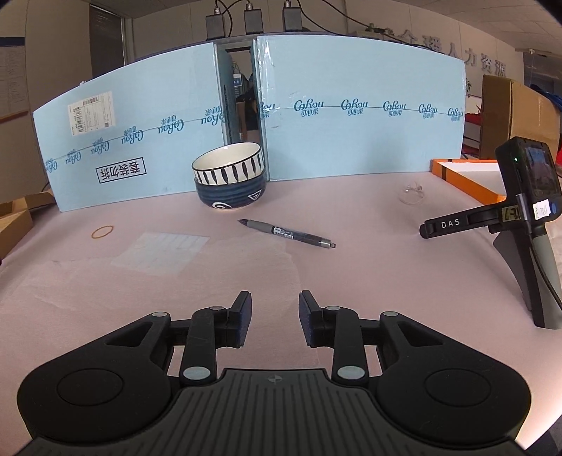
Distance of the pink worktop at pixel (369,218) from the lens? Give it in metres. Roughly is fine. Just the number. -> 0.35
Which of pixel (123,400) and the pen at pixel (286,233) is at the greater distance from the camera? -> pen at pixel (286,233)
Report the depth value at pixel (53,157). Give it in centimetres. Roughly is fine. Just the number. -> 44
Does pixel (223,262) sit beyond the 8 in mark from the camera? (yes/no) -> Yes.
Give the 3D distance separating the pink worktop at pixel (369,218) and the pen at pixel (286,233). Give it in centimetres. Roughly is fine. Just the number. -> 12
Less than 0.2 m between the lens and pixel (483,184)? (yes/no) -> No.
